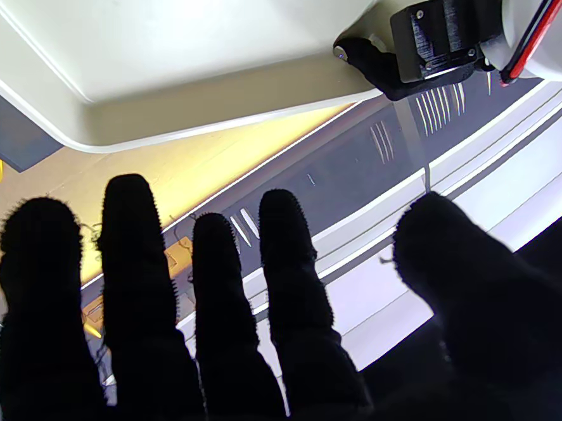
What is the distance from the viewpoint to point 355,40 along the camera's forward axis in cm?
30.4

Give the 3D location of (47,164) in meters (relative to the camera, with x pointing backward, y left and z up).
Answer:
(-0.448, 0.328, 0.064)

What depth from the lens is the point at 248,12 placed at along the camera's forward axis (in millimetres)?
278

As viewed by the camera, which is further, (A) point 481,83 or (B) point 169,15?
(A) point 481,83

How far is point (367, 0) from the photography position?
29.8 cm

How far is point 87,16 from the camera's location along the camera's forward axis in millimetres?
238

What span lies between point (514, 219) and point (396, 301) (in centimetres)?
42.2

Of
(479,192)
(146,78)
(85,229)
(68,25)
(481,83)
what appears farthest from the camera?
(479,192)

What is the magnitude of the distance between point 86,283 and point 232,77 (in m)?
0.43

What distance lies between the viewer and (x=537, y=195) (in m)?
0.94

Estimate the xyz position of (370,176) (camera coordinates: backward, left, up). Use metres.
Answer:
(-0.712, -0.174, 0.068)

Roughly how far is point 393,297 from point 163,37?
2.190 ft

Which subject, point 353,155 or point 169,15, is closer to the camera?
point 169,15

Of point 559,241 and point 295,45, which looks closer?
point 295,45

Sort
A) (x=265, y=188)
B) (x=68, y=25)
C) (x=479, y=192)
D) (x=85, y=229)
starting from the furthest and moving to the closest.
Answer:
(x=479, y=192) → (x=265, y=188) → (x=85, y=229) → (x=68, y=25)

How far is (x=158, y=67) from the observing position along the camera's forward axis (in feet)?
0.97

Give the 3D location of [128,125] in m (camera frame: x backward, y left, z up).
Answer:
(-0.306, 0.142, 0.079)

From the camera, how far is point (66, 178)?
18.37 inches

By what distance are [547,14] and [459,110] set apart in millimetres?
614

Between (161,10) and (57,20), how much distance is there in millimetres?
77

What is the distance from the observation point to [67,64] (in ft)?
0.87

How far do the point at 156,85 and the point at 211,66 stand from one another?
0.05 m

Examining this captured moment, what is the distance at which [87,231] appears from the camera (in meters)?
0.51
